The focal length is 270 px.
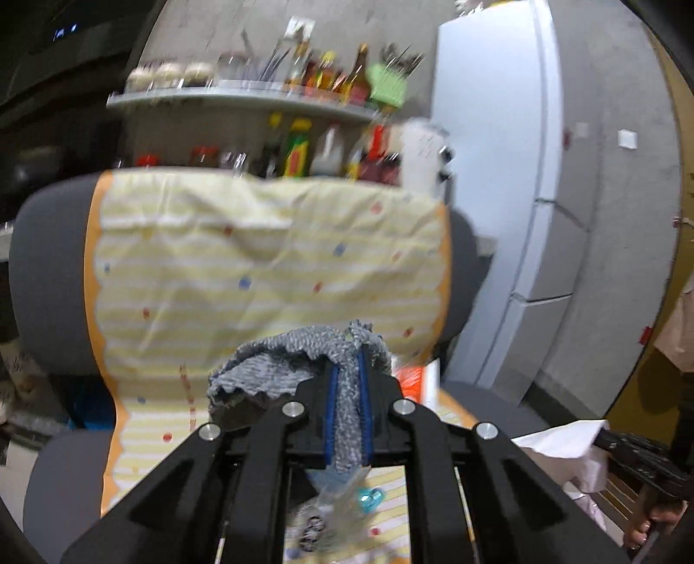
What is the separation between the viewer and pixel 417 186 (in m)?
0.705

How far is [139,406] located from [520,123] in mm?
1058

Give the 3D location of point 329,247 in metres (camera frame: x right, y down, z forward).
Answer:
(-0.022, -0.062, 0.362)

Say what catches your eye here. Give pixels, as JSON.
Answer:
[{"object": "fuzzy grey knitted sock", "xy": [299, 360]}]

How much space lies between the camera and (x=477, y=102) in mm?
627

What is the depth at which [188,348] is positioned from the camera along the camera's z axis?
1.010 ft

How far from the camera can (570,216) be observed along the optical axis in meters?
0.552

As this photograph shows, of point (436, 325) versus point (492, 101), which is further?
point (492, 101)

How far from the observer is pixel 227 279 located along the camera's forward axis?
314 millimetres

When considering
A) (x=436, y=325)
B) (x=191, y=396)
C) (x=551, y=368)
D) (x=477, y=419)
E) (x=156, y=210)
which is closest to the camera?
(x=156, y=210)

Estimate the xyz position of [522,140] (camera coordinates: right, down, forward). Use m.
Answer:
(0.481, -0.414, 0.522)

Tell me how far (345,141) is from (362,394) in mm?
812

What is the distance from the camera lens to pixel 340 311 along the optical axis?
1.256ft

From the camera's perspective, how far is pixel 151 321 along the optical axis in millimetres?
277

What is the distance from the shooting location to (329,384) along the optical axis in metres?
0.090

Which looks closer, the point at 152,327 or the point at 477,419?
the point at 152,327

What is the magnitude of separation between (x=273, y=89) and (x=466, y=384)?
2.876 ft

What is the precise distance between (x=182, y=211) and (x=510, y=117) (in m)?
0.831
